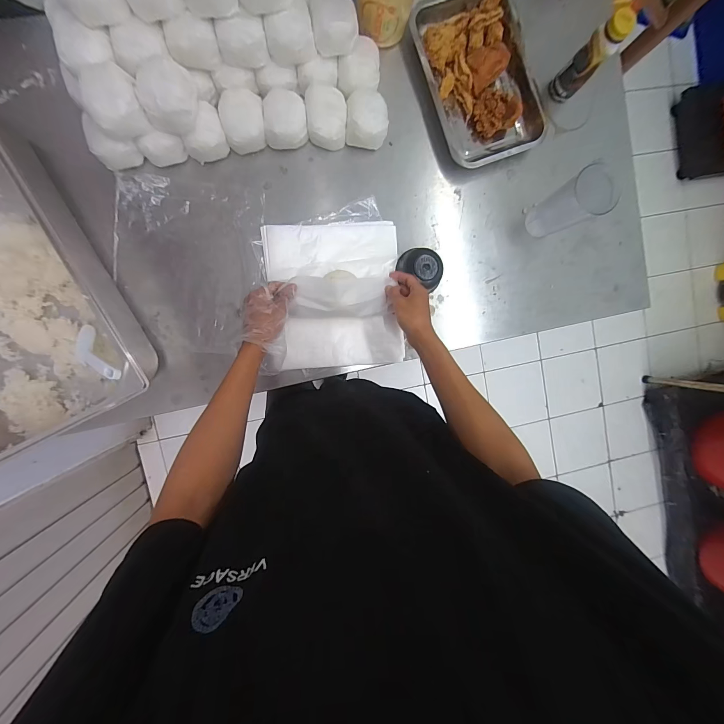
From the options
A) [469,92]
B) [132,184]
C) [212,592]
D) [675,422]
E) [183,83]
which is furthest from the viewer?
[675,422]

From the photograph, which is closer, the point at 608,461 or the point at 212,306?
the point at 212,306

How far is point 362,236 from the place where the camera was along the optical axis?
0.62 metres

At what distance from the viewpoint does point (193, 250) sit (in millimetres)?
584

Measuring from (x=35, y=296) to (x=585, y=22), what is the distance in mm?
1201

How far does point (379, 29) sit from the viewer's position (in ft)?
1.84

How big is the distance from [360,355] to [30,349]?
58.0 cm

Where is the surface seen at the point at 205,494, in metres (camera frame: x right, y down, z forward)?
(-0.181, 0.154, 0.368)

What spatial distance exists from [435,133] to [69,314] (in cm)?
76.0

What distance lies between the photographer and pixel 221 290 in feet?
1.94

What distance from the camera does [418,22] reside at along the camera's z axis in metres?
0.60

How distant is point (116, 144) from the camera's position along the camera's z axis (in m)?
0.52

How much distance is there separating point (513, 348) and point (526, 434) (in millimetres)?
451

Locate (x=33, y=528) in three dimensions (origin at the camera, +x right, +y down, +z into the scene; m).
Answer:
(-0.878, 0.444, 0.849)

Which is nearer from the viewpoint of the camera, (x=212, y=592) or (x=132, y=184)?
(x=212, y=592)

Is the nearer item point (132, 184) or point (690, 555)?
point (132, 184)

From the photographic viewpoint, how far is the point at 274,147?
0.58 metres

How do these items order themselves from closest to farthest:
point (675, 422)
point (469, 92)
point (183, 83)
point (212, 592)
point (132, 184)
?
point (212, 592) → point (183, 83) → point (132, 184) → point (469, 92) → point (675, 422)

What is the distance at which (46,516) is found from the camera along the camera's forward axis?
890 millimetres

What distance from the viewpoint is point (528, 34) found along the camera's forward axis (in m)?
0.70

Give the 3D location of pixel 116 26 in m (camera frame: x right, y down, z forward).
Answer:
(-0.358, -0.490, 0.464)

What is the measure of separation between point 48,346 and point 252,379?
1.285 ft

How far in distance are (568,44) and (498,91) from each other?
0.27m
